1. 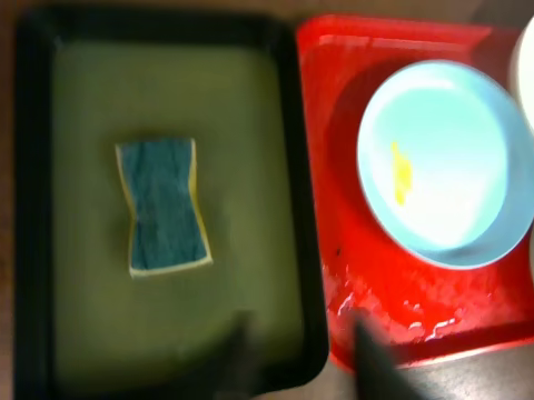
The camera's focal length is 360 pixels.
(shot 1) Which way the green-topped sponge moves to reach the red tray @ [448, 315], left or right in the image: right.
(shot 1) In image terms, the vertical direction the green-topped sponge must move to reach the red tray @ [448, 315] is down.
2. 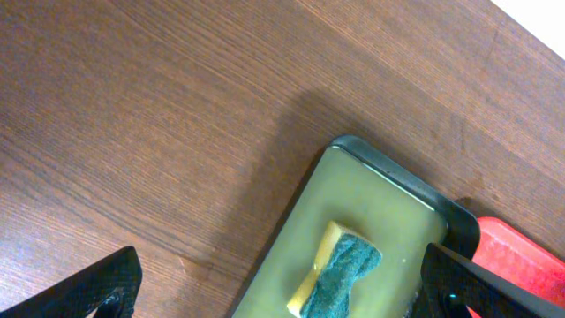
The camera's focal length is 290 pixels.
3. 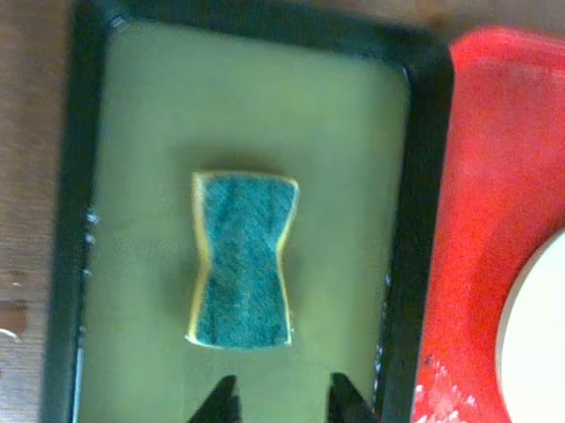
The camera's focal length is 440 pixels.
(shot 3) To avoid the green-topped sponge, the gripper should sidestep right.
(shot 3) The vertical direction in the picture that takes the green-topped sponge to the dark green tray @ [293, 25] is up.
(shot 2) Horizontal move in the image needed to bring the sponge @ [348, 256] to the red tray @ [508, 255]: right.
